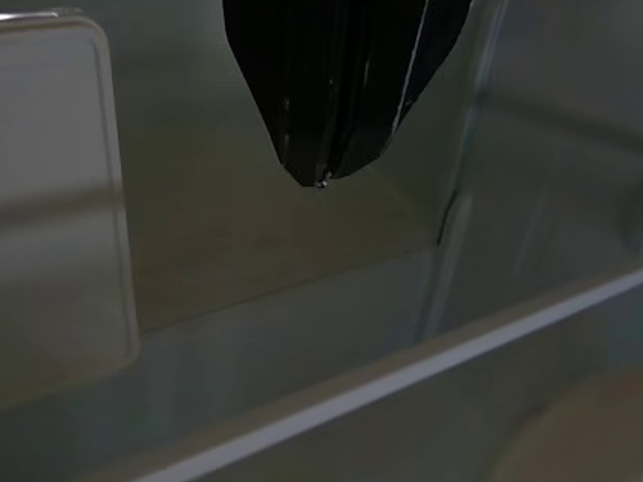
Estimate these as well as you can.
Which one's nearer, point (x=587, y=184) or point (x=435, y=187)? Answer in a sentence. Between point (x=587, y=184) and point (x=435, y=187), the one that comes first in depth is point (x=587, y=184).
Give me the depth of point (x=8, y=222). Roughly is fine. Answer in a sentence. From the lens, point (x=8, y=222) is about 255 mm away.
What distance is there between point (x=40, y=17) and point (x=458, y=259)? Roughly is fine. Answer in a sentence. In the real scene, point (x=40, y=17) and point (x=458, y=259) are separated by 399 mm, point to point.
